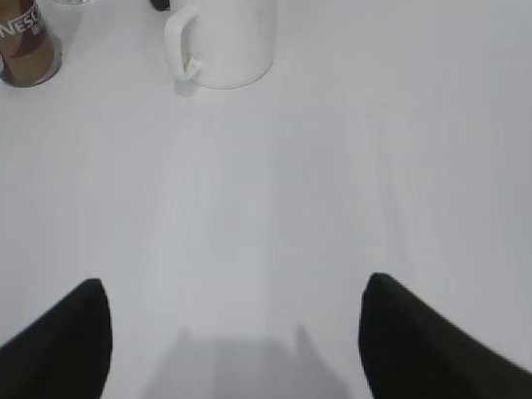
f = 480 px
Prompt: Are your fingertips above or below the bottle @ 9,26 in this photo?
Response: In the photo, the fingertips are below the bottle @ 9,26.

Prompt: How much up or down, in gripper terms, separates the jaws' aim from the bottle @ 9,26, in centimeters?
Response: 5 cm up in the tool frame.

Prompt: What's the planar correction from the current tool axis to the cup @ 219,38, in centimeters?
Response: It's 1 cm left and 4 cm up.

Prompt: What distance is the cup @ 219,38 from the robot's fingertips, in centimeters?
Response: The cup @ 219,38 is 31 cm away.

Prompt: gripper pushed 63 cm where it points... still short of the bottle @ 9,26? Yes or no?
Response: no

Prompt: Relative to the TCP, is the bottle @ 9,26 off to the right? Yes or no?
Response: no

